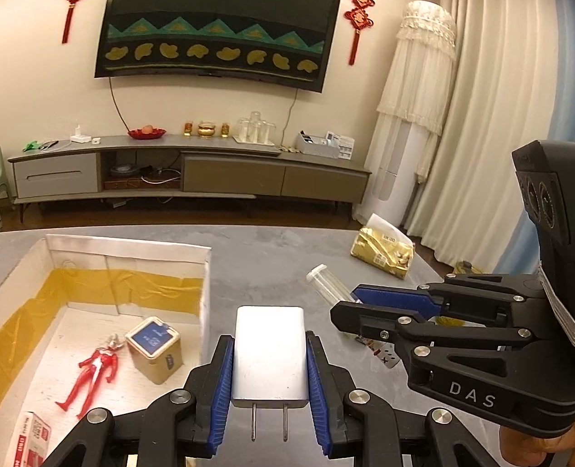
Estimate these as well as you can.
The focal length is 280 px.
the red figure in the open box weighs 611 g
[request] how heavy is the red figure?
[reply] 611 g
[request] Next: the spot at (153, 348) or the spot at (416, 362), which is closer to the camera? Reply in plain English.
[reply] Looking at the spot at (153, 348) and the spot at (416, 362), what sits nearer the lens is the spot at (416, 362).
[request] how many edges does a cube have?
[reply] 12 edges
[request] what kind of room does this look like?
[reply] it looks like a living room with a covered tv on the wall and a long low cabinet.
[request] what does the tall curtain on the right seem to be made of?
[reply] it looks like it's made of fabric.
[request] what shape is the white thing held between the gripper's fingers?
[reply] a rounded rectangular block
